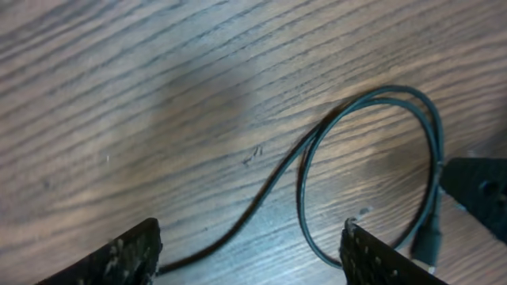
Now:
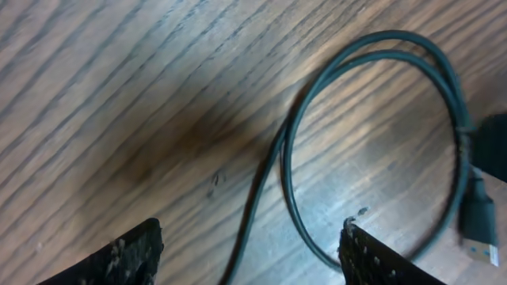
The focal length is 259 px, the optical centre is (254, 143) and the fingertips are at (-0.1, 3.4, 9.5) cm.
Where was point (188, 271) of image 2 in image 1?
[207, 216]
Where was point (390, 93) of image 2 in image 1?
[396, 131]
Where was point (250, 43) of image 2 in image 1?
[313, 62]
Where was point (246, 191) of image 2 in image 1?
[272, 168]
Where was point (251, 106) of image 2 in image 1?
[298, 107]
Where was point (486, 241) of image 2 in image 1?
[429, 263]
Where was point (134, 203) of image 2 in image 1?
[189, 149]
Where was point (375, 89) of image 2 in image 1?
[386, 125]
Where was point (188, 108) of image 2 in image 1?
[255, 92]
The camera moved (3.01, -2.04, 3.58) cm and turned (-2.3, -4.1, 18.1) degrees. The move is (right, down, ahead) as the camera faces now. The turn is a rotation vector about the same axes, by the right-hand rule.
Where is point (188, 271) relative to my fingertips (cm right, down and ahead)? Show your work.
Same point in image 1: (207, 216)
Lens distortion: small
Corrected for the turn = (207, 216) rotated by (2.3, 4.1, -18.1) degrees = (249, 212)
Disparity in x = 249 − 188 = 61 px
Pixels from centre = 249 − 254 = -5 px
Depth = (focal length × move right − pixels from centre × move ahead) ÷ disparity = (259 × 3.01 − (-5) × 3.58) ÷ 61 = (779.59 − (-17.9)) ÷ 61 = 797.49 ÷ 61 = 13.1 cm
Right of the camera = (x − centre x) × depth ÷ focal length = (188 − 254) × 13.1 ÷ 259 = -3.3 cm
Down from the camera = (y − centre y) × depth ÷ focal length = (271 − 143) × 13.1 ÷ 259 = 6.5 cm
Offset = (right, down, depth) − fingertips = (-3.3, 6.5, 13.1) − (-0.1, 3.4, 9.5) = (-3.2, 3.1, 3.6) cm
If I closed now, would that point be between the fingertips? no
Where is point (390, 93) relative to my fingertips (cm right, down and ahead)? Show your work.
Same point in image 1: (396, 131)
Lens distortion: small
Corrected for the turn = (396, 131) rotated by (2.3, 4.1, -18.1) degrees = (409, 71)
Disparity in y = 71 − 93 = -22 px
Pixels from centre = 71 − 143 = -72 px
Depth = (focal length × move down − pixels from centre × move ahead) ÷ disparity = (259 × (-2.04) − (-72) × 3.58) ÷ (-22) = (-528.36 − (-257.76)) ÷ (-22) = -270.6 ÷ (-22) = 12.3 cm
Right of the camera = (x − centre x) × depth ÷ focal length = (390 − 254) × 12.3 ÷ 259 = 6.5 cm
Down from the camera = (y − centre y) × depth ÷ focal length = (93 − 143) × 12.3 ÷ 259 = -2.4 cm
Offset = (right, down, depth) − fingertips = (6.5, -2.4, 12.3) − (-0.1, 3.4, 9.5) = (6.6, -5.8, 2.8) cm
If I closed now, would that point be between the fingertips? no
